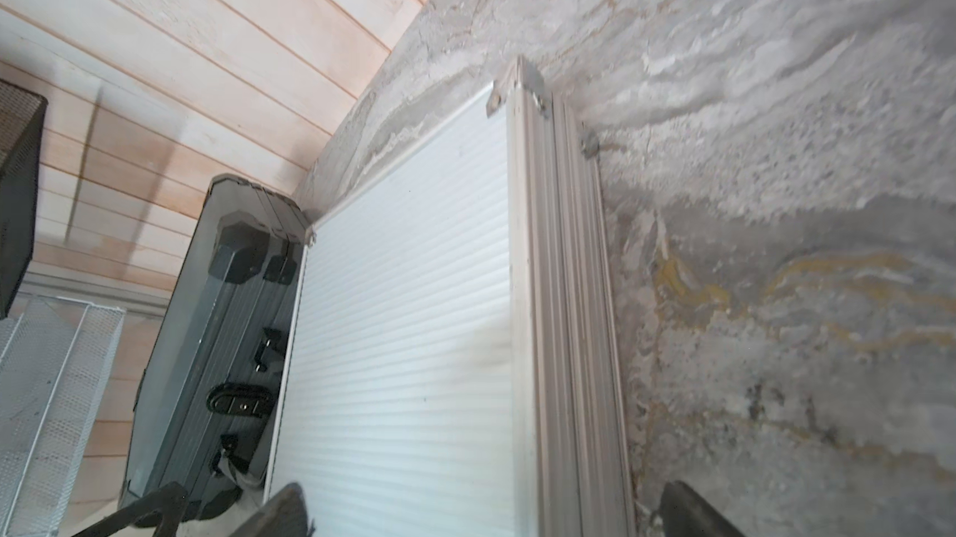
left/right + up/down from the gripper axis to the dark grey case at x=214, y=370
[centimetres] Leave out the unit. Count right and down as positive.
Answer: (-26.1, 13.1)
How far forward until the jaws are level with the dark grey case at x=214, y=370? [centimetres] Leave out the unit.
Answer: 22.1
